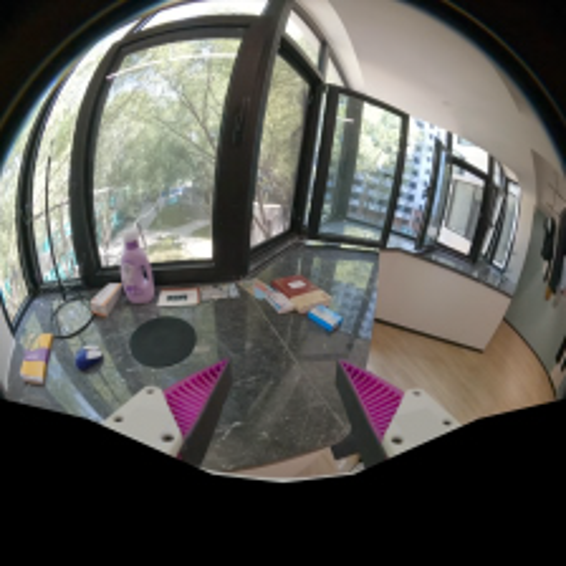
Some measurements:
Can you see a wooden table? No.
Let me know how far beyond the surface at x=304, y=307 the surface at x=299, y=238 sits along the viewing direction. 0.691 metres.
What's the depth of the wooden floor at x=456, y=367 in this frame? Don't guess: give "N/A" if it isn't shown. 1.649 metres.
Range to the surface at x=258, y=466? 0.319 metres.
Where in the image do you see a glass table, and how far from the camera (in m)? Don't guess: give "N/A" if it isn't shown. N/A
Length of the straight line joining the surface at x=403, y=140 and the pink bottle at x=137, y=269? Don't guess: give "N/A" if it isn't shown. 1.825 metres.
